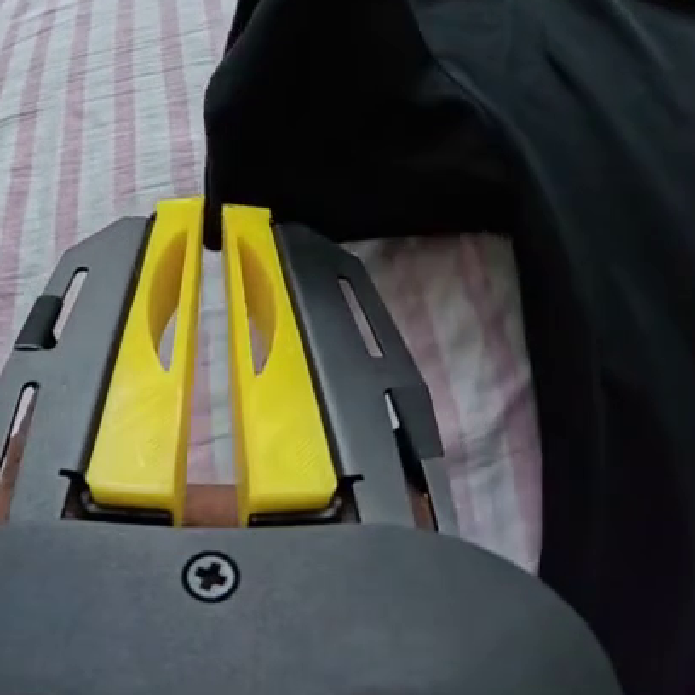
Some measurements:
<question>Estimate the distance between the camera and the surface at 438,283.
[A] 285 millimeters [B] 498 millimeters</question>
<answer>[A] 285 millimeters</answer>
<question>What's the distance from my viewpoint to the surface at 174,184?
[A] 446 millimeters [B] 283 millimeters [C] 180 millimeters [D] 114 millimeters</question>
<answer>[B] 283 millimeters</answer>
<question>Looking at this photo, what's the depth of the surface at 503,537?
[A] 1062 millimeters [B] 247 millimeters [C] 512 millimeters</question>
<answer>[B] 247 millimeters</answer>
<question>I want to know how far the surface at 493,36 is from the camera.
[A] 190 millimeters [B] 108 millimeters [C] 334 millimeters</question>
<answer>[C] 334 millimeters</answer>
<question>Which one is more distant from the lens: the surface at 157,171 or the surface at 268,510?
[A] the surface at 157,171 [B] the surface at 268,510</question>
<answer>[A] the surface at 157,171</answer>
<question>Taking 140 millimeters as the threshold, is the surface at 622,154 beyond it from the camera?
[A] No [B] Yes</question>
<answer>[B] Yes</answer>
